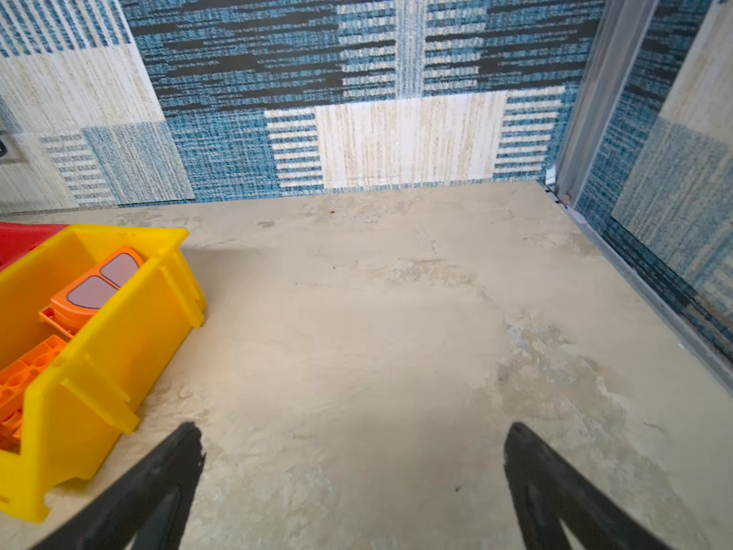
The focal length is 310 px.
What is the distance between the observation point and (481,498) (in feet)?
0.59

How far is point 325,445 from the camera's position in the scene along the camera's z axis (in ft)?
0.66

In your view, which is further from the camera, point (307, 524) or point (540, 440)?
point (307, 524)

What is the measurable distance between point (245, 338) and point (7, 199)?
55.3 centimetres

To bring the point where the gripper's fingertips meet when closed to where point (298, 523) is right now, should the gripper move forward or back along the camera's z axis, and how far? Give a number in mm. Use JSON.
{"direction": "forward", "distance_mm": 78}

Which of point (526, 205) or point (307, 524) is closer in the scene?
point (307, 524)

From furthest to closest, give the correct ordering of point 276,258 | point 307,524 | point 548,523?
point 276,258, point 307,524, point 548,523

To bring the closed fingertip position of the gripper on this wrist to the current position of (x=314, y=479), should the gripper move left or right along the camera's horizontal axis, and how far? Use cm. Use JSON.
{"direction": "left", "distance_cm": 2.6}

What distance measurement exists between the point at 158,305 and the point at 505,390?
0.863 ft

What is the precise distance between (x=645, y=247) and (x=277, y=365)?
40.8cm

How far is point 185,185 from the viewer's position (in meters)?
0.47

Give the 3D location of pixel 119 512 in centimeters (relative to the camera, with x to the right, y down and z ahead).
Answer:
(-5.1, 4.6, 6.2)

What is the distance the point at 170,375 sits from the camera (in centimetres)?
24.3

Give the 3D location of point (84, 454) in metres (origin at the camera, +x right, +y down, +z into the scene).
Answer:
(-0.172, 0.102, 0.182)

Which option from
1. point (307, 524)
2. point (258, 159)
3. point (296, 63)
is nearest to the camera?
point (307, 524)

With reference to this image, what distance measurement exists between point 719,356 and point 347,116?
1.480 feet

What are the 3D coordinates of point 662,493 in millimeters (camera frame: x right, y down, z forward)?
(162, 113, 180)

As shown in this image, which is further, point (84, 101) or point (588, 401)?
point (84, 101)

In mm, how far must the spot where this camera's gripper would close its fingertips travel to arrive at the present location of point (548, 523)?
55

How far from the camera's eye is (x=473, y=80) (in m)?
0.40

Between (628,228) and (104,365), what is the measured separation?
20.54 inches

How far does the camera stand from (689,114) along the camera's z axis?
0.991 feet

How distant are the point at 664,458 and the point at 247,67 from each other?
0.51 m

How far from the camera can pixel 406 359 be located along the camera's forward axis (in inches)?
9.71

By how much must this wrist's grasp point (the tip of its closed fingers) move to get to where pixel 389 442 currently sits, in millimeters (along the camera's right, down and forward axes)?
(20, 52, 108)

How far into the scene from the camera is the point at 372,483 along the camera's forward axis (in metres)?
0.19

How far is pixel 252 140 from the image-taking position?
43.7 centimetres
